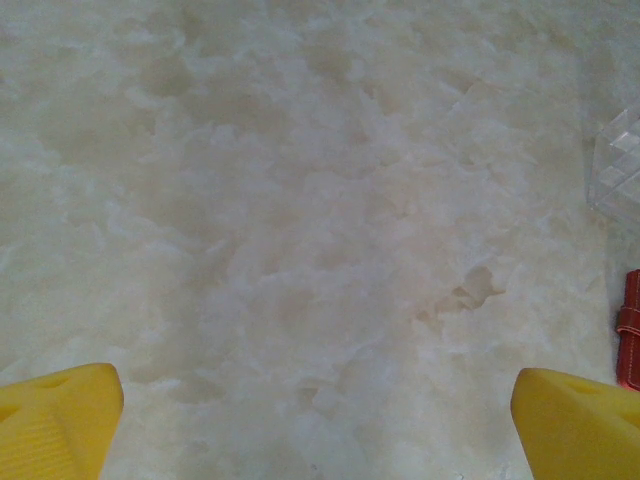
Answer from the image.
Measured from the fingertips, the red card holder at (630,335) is 32.7cm away.
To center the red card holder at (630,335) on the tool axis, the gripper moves 24.6cm to the right and 12.6cm down.
